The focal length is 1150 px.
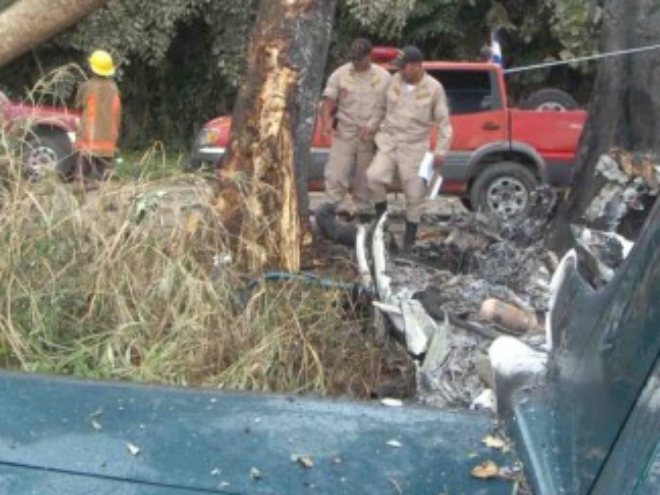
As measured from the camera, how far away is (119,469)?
228 cm

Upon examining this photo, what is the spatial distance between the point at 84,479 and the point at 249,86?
423 centimetres

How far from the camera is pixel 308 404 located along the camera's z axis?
271 cm

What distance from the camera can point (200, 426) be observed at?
99.1 inches

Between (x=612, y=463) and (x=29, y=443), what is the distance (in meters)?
1.22

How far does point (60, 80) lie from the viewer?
6291 millimetres

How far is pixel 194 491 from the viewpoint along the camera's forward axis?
2191mm

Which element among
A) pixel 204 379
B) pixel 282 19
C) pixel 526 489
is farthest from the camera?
pixel 282 19

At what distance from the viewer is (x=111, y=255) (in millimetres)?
5266

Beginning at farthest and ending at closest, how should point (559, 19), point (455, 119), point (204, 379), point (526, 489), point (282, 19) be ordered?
point (559, 19) > point (455, 119) > point (282, 19) > point (204, 379) > point (526, 489)

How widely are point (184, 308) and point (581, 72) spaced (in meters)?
13.8

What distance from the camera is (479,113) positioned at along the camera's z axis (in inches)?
509

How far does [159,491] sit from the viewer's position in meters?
2.19

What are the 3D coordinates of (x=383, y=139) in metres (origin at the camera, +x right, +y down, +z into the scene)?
(0.40, -0.80, 8.50)

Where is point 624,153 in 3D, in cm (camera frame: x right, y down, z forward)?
(174, -55, 669)

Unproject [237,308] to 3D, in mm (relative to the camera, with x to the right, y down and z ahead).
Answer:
(-435, 287, 5469)

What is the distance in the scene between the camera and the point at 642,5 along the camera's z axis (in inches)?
302

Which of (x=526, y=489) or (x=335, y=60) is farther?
(x=335, y=60)

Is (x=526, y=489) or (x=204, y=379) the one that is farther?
(x=204, y=379)

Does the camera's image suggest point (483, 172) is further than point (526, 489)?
Yes

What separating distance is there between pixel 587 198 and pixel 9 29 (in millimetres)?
3616

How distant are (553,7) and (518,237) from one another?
10623 mm

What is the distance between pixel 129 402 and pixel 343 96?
636 cm
